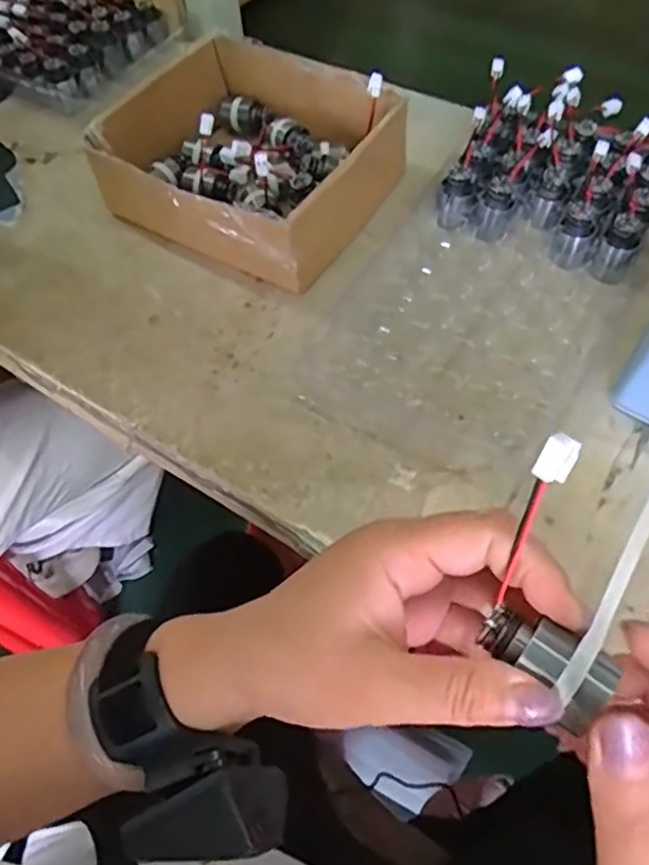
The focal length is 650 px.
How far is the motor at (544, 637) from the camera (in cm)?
20.8
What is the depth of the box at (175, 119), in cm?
54.4
